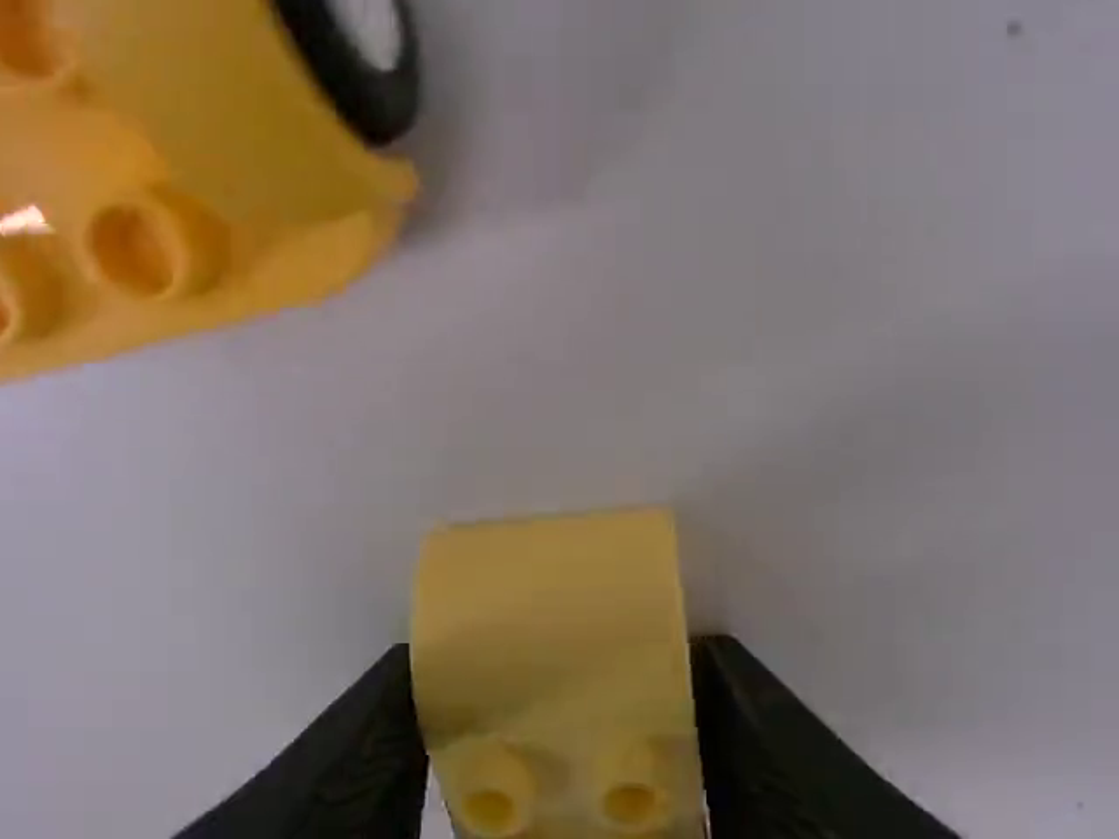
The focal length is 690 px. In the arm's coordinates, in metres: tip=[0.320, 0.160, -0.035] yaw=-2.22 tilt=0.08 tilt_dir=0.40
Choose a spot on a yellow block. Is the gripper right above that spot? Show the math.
Yellow block: pixel (551, 612)
Spot straight below the gripper: (566, 679)
Offset right in the image ≈ -0.001 m
Offset up in the image ≈ 0.021 m
Image right, in the arm's axes = (cos(yaw), sin(yaw)) = (cos(-2.22), sin(-2.22)) = (-0.605, -0.797)
Image up, in the arm's axes = (-sin(yaw), cos(yaw)) = (0.797, -0.605)
Move = offset right × image right + offset up × image up = -0.001 × (-0.605, -0.797) + 0.021 × (0.797, -0.605) = (0.017, -0.012) m
Target = tip + move = (0.320, 0.160) + (0.017, -0.012) = (0.337, 0.148) m
Length of the move = √(0.017² + (-0.012)²) = 0.021 m
Lined up (within 0.02 m)? 0.021 ≥ 0.02, so no
